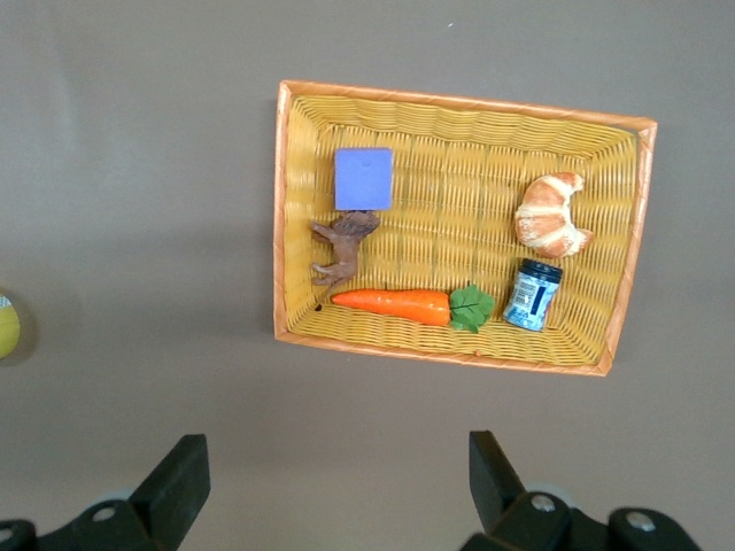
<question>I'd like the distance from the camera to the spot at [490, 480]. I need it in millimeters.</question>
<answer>120 mm.</answer>
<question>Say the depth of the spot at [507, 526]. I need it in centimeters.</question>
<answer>9.6 cm.</answer>
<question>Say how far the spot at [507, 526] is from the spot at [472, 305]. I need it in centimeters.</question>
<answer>42.7 cm.</answer>
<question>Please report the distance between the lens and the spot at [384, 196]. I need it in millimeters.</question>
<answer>471 mm.</answer>
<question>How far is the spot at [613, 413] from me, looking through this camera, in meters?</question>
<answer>0.577 m.</answer>
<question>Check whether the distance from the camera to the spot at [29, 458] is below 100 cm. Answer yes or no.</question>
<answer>Yes.</answer>
